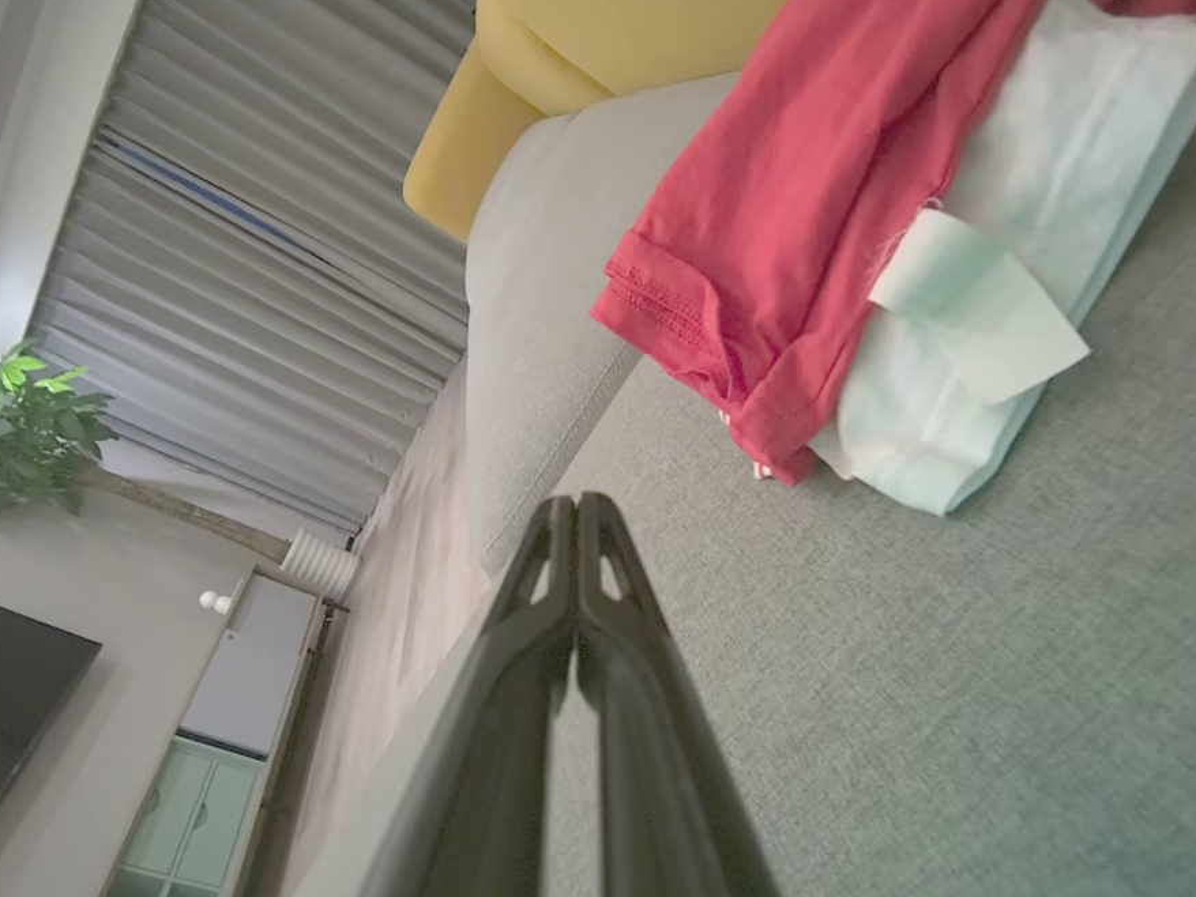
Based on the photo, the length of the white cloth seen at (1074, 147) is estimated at 12 centimetres.
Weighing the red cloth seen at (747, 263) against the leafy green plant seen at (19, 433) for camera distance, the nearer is the red cloth.
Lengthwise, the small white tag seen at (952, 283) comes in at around 5 centimetres.
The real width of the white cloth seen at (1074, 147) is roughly 4 centimetres.
